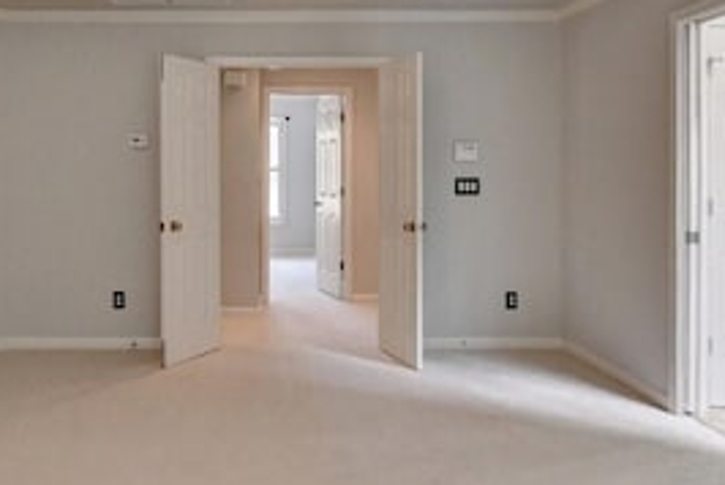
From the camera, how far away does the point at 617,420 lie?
4.24 m

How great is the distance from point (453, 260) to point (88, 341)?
2615mm

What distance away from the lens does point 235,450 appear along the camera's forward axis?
356cm

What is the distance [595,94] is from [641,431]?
208 cm

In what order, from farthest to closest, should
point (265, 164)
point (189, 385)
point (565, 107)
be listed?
point (265, 164) > point (565, 107) > point (189, 385)

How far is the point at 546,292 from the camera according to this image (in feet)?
18.7

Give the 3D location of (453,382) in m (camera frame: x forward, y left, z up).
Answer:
(4.79, -0.50, -0.79)

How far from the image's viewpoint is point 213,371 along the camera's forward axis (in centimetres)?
484

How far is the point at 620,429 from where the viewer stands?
4116mm

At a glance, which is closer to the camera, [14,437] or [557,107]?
[14,437]

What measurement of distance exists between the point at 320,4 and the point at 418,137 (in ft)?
3.63

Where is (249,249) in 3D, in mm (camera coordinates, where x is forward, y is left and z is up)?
(6822, 1036, -40)

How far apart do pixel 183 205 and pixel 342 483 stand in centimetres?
233

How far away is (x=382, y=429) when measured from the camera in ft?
12.9

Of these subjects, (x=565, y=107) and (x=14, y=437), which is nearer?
(x=14, y=437)

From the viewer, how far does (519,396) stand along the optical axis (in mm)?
4577

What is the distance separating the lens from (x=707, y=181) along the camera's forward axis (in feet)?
13.9

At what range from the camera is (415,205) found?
4992mm

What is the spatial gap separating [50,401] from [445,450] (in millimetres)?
2097

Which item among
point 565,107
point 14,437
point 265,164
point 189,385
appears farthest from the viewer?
point 265,164

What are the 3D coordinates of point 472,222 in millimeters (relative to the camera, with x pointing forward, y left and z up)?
(5571, -736, 175)

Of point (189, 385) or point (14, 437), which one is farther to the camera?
point (189, 385)

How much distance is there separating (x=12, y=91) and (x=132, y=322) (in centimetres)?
183
